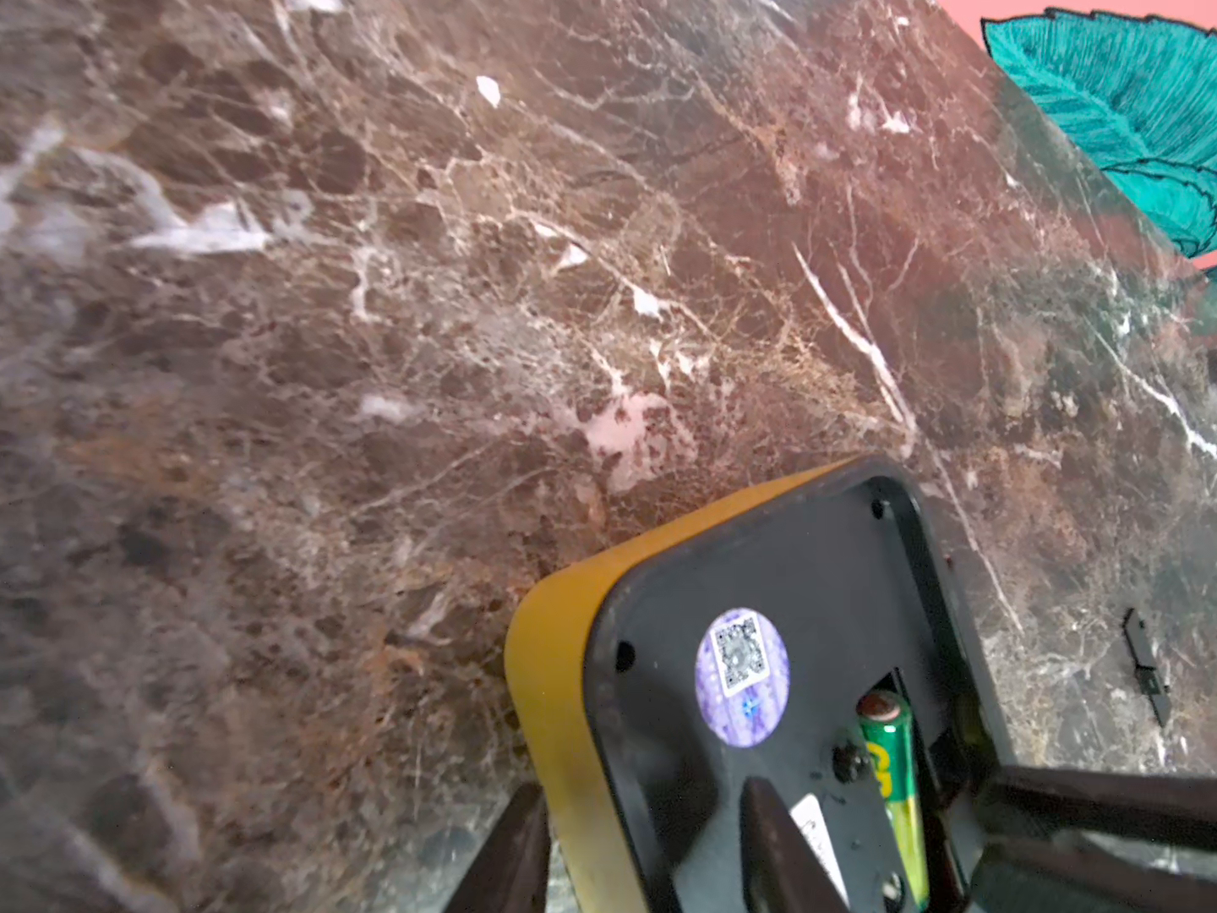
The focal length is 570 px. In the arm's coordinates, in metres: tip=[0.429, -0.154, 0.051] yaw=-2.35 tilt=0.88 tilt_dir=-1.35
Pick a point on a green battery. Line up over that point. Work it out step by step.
Green battery: at (882, 711)
Spot straight below the gripper: (640, 809)
Offset right in the picture ≈ 0.061 m
Offset up in the picture ≈ 0.011 m
Picture right, in the arm's axes = (cos(yaw), sin(yaw)) = (cos(-2.35), sin(-2.35)) = (-0.703, -0.711)
Picture up, in the arm's axes = (-sin(yaw), cos(yaw)) = (0.711, -0.703)
Move = offset right × picture right + offset up × picture up = 0.061 × (-0.703, -0.711) + 0.011 × (0.711, -0.703) = (-0.035, -0.051) m
Target = tip + move = (0.429, -0.154) + (-0.035, -0.051) = (0.394, -0.205) m
Length of the move = √((-0.035)² + (-0.051)²) = 0.062 m
Lined up before the move (within 0.02 m)? 0.062 ≥ 0.02, so no
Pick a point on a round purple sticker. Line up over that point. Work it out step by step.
Round purple sticker: at (741, 669)
Spot straight below the gripper: (640, 809)
Offset right in the picture ≈ 0.020 m
Offset up in the picture ≈ 0.021 m
Picture right, in the arm's axes = (cos(yaw), sin(yaw)) = (cos(-2.35), sin(-2.35)) = (-0.703, -0.711)
Picture up, in the arm's axes = (-sin(yaw), cos(yaw)) = (0.711, -0.703)
Move = offset right × picture right + offset up × picture up = 0.020 × (-0.703, -0.711) + 0.021 × (0.711, -0.703) = (0.001, -0.029) m
Target = tip + move = (0.429, -0.154) + (0.001, -0.029) = (0.430, -0.183) m
Length of the move = √(0.001² + (-0.029)²) = 0.029 m
Lined up before the move (within 0.02 m)? 0.029 ≥ 0.02, so no
